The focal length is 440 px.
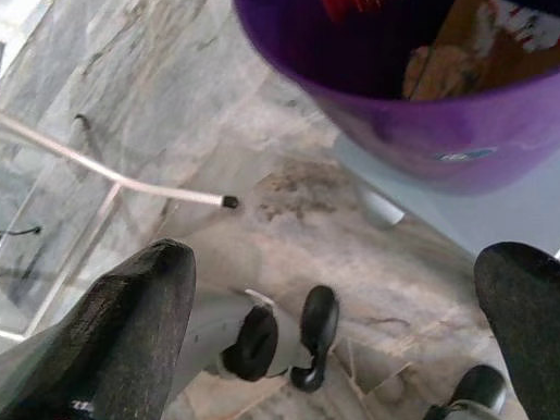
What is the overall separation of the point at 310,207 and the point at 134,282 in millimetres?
805

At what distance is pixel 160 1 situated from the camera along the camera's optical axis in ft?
3.969

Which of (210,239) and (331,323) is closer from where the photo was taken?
(331,323)

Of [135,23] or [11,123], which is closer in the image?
[11,123]

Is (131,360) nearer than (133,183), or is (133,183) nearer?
(131,360)

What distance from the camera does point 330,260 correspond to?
0.827 m

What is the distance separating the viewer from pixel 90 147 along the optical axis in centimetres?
119.3

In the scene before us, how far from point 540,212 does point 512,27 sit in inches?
7.64

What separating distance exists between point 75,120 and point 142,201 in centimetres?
37.3

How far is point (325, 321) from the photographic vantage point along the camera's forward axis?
747mm

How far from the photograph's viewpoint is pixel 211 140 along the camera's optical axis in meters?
1.026

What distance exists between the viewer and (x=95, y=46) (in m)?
1.288

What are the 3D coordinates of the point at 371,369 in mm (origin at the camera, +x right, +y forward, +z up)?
(156, 742, -272)

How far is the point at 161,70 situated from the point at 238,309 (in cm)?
87.6

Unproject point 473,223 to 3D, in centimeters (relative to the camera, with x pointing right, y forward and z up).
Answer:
(22.0, 49.5, -1.5)

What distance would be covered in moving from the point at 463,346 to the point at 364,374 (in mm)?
171

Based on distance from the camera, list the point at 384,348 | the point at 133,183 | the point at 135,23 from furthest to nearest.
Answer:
the point at 135,23 → the point at 133,183 → the point at 384,348

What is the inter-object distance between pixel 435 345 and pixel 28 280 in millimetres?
1008

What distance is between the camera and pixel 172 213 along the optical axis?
3.371ft

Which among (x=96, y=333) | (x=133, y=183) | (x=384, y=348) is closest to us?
(x=96, y=333)

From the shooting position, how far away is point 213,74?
42.18 inches

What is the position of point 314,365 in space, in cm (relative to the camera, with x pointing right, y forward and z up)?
(5.8, 73.0, -25.9)

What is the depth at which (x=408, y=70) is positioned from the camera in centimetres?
48.4
